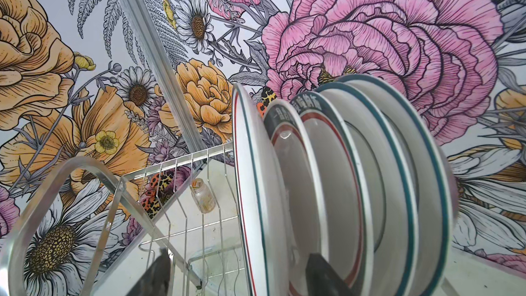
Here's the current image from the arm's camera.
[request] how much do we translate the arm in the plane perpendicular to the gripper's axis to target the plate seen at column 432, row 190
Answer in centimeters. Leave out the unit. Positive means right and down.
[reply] (+10.4, -0.8)
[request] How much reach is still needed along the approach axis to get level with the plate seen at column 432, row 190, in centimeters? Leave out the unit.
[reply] 3.5
